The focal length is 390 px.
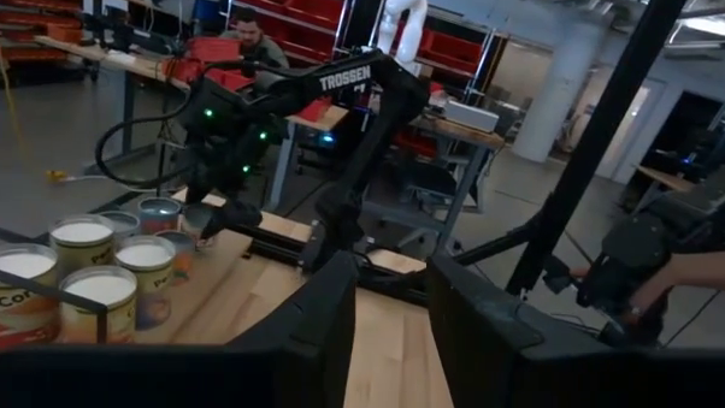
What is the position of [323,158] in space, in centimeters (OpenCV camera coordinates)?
(-37.2, -43.3, 371.5)

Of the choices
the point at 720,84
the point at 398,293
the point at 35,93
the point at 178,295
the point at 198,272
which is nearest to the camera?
the point at 178,295

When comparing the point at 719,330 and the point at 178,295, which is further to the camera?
the point at 719,330

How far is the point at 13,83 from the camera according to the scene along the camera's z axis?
357.7 centimetres

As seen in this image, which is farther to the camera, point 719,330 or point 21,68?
point 21,68

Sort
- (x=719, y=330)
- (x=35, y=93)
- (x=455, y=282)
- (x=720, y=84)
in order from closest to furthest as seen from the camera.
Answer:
(x=455, y=282) → (x=719, y=330) → (x=35, y=93) → (x=720, y=84)

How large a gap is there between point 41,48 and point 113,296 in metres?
4.719

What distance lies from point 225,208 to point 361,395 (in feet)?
1.090

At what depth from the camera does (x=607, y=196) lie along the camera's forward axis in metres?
5.140

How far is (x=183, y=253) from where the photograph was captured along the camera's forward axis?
564 mm

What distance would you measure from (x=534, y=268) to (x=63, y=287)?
2.355 ft

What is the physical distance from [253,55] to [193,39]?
0.403 m

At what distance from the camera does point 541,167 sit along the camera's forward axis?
17.890ft

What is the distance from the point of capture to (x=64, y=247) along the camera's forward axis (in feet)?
1.463

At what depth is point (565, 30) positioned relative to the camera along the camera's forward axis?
15.975 ft

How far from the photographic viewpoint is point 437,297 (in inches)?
3.72

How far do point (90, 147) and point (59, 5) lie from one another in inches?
76.49

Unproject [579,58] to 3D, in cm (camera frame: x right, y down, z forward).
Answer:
(275.1, -184.4, 491.8)

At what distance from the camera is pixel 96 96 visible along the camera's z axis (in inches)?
156.09

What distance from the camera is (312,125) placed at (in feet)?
7.535

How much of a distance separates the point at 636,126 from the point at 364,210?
14.823ft

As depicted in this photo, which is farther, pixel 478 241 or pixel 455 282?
pixel 478 241

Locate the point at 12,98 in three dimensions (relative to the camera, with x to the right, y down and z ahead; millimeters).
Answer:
(-3038, -920, 3352)
